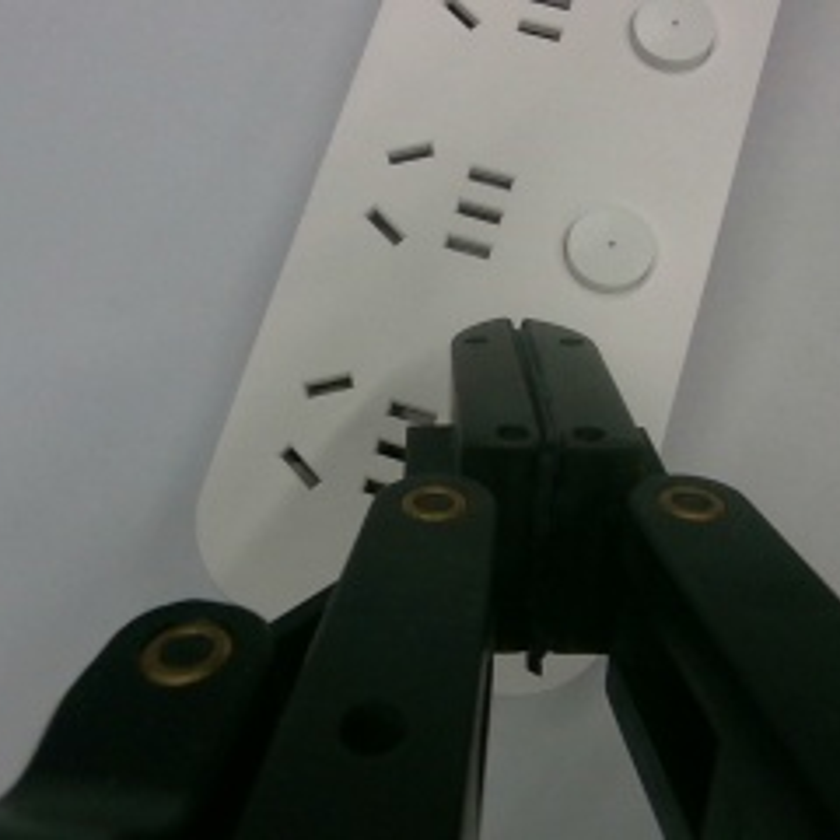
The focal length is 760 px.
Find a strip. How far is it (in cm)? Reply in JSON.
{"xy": [491, 194], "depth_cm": 12.8}
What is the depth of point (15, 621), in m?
0.15
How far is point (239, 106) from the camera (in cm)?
16.7
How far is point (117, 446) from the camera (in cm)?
15.3
